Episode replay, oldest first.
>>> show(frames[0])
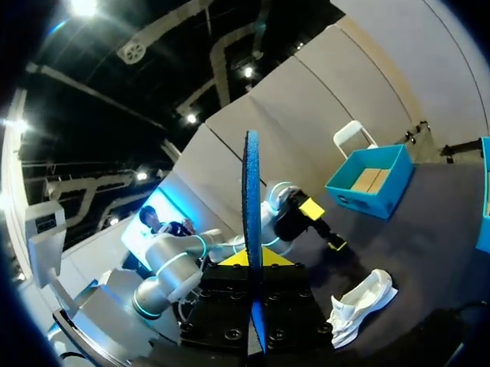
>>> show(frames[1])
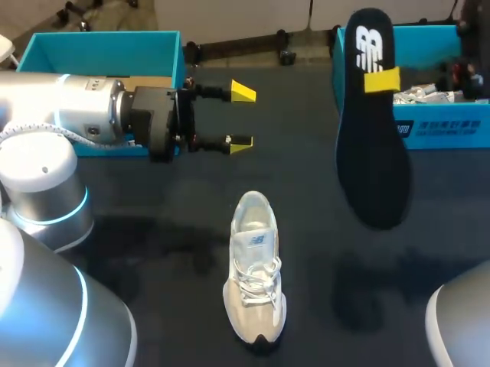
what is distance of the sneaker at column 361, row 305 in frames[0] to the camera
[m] 0.28 meters, roughly.
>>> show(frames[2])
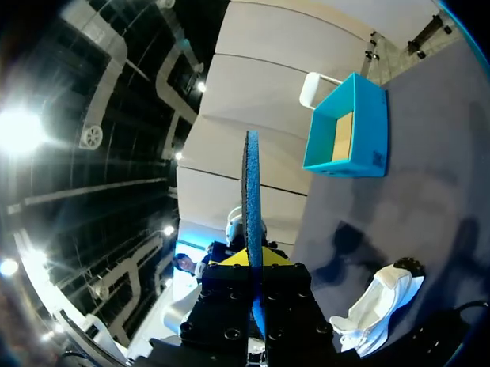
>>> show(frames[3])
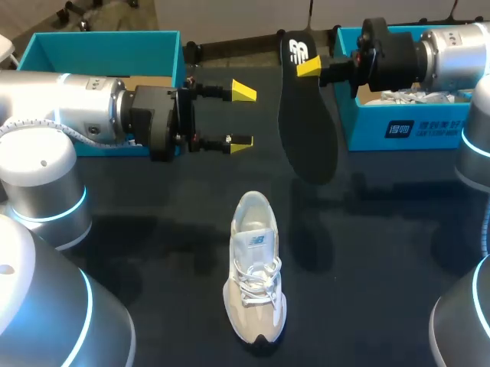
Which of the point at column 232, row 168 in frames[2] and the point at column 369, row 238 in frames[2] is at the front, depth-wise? The point at column 369, row 238 in frames[2].
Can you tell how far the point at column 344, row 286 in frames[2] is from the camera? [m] It's roughly 0.38 meters from the lens.
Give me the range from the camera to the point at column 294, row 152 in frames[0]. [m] 1.93 meters from the camera.
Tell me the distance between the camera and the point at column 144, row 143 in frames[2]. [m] I'd say 4.11 meters.
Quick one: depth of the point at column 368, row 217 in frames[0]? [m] Somewhere near 0.56 meters.
